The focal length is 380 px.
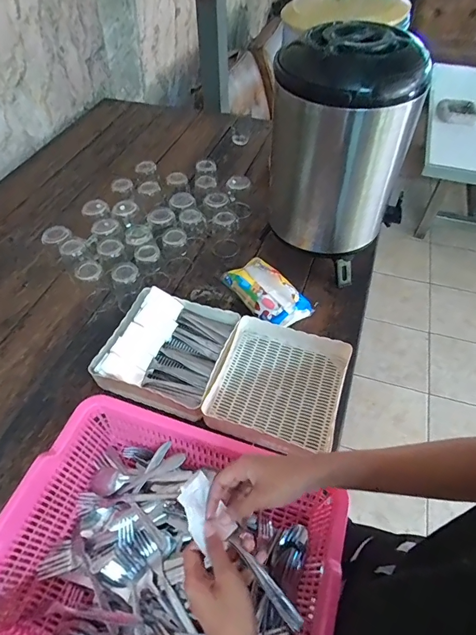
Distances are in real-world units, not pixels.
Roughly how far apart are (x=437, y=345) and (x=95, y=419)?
1403 mm

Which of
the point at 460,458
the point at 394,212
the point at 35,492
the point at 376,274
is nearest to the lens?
the point at 460,458

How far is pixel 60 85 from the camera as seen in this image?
1.242 meters

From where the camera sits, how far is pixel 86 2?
1194 mm

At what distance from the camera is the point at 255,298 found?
76.5cm

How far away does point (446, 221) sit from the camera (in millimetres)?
1798

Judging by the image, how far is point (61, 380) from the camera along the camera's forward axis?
69.7cm

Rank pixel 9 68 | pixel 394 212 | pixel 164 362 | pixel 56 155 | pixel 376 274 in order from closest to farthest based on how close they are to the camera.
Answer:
pixel 164 362, pixel 394 212, pixel 9 68, pixel 56 155, pixel 376 274

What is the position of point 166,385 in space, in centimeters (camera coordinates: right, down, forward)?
(-12.8, 12.2, 68.2)

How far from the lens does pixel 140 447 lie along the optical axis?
0.598 metres

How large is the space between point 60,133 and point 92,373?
3.469 feet

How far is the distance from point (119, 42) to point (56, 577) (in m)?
1.594

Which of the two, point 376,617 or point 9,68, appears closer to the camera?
point 376,617

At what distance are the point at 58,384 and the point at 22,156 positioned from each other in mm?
871

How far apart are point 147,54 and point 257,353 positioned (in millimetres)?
1527

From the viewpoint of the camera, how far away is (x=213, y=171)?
38.31 inches

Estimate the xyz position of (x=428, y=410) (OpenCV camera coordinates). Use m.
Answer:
(0.710, 0.345, 1.420)

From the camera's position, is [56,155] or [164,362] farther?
[56,155]

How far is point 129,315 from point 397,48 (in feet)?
2.045

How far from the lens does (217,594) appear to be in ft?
1.170

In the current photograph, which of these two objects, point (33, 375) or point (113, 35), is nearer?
point (33, 375)

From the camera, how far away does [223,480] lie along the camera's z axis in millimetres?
436

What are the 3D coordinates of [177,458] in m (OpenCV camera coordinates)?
(-0.087, 0.202, 0.547)
